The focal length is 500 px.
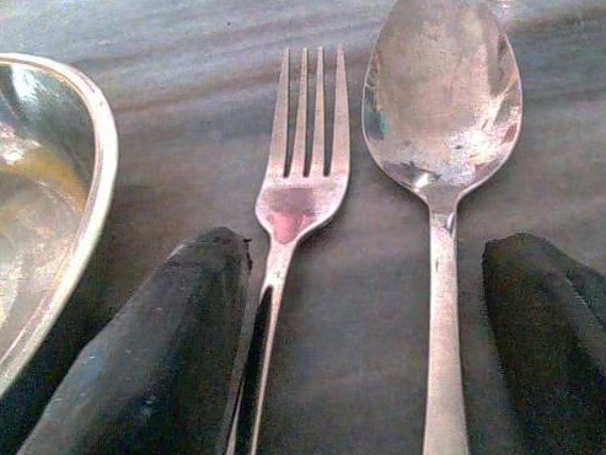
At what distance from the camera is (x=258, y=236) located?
0.116m

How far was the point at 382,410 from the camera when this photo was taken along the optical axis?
8.7cm

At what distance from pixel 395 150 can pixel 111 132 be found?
66 millimetres

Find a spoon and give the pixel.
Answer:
[440, 92]

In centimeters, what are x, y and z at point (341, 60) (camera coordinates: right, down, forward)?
(1.2, -5.1, 14.9)

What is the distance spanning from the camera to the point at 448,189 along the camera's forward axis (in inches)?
4.37

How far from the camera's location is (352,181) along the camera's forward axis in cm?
12.0

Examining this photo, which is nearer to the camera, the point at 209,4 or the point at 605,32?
the point at 605,32

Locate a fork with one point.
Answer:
(300,181)

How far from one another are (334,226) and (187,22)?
0.122 metres

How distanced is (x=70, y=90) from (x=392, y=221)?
3.36 inches

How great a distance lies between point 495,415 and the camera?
0.267 feet

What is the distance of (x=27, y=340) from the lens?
76 mm

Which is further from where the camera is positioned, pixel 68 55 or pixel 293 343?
pixel 68 55

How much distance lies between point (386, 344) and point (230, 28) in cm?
13.5

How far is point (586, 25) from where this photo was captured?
137mm

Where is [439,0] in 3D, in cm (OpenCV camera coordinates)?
(3.7, -6.1, 13.0)

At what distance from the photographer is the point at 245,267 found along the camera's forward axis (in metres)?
0.105

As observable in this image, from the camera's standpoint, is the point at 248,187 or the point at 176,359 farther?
the point at 248,187
